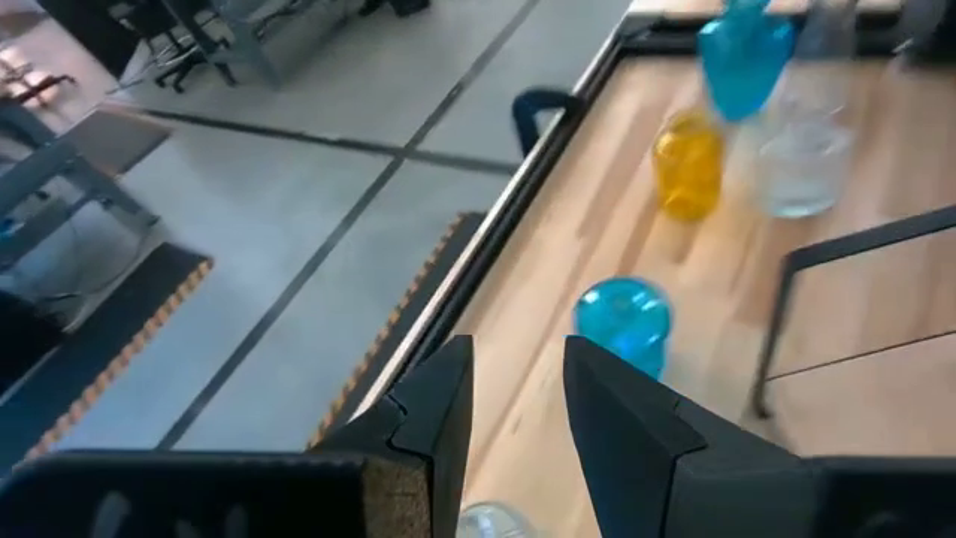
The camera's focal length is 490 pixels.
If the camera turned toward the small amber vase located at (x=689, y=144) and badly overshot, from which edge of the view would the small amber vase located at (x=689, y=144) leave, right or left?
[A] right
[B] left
[B]
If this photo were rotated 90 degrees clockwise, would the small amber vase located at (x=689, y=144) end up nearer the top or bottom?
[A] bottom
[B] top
[A]
